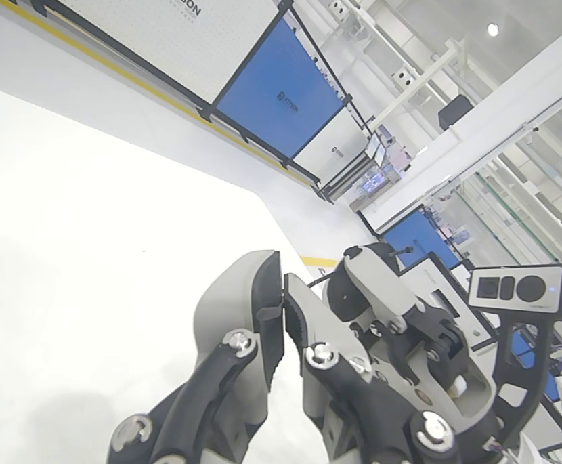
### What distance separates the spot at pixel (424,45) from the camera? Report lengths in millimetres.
4819 mm

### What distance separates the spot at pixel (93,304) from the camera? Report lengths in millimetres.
278 mm

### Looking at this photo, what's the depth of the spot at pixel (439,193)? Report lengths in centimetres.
362.6 cm

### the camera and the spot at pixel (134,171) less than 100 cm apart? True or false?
true

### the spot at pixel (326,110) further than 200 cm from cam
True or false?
true

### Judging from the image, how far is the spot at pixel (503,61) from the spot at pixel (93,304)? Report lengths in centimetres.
537.6 cm

